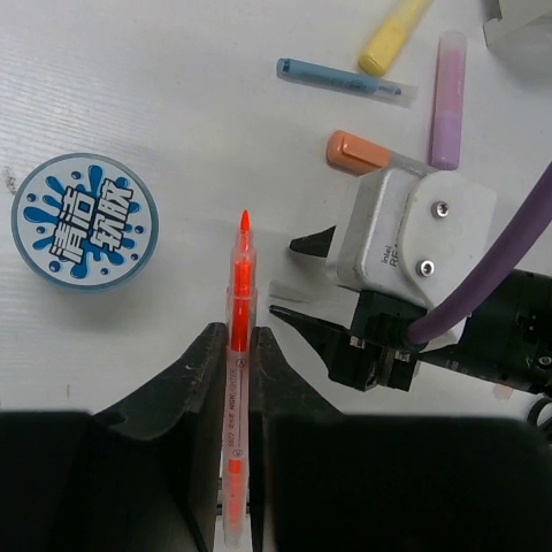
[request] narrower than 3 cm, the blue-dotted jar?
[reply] no
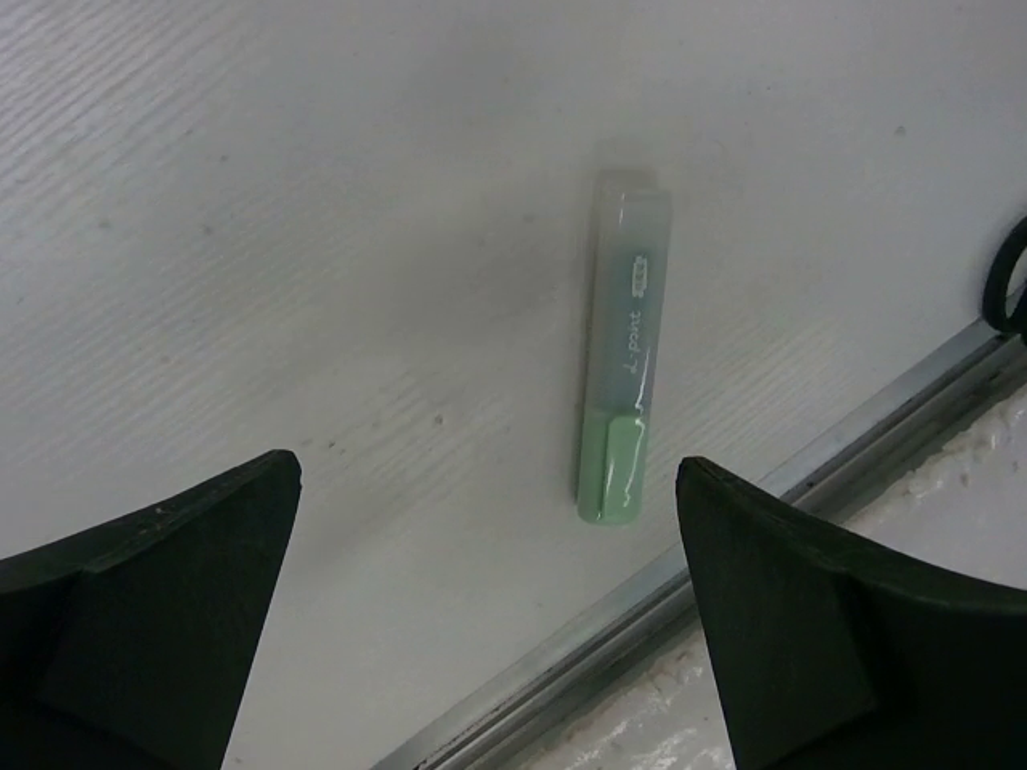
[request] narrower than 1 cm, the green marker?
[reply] no
